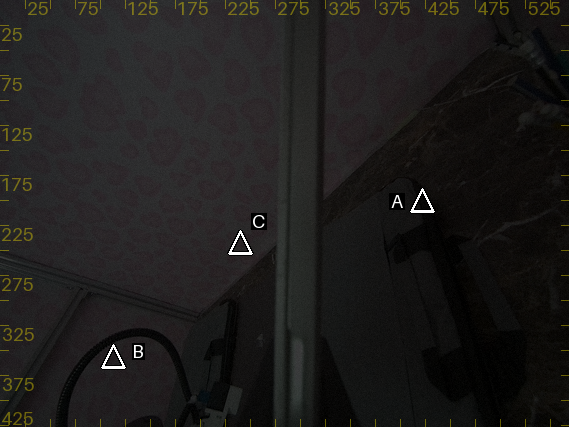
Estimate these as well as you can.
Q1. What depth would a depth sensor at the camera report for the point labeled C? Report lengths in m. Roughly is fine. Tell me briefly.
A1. Depth: 0.76 m.

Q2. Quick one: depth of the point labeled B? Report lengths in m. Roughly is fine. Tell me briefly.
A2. Close to 0.79 m.

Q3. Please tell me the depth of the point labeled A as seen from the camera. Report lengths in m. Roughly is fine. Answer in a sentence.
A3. The depth is 0.35 m.

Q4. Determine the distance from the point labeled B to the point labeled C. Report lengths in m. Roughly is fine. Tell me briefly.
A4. About 0.54 m, straight-line.

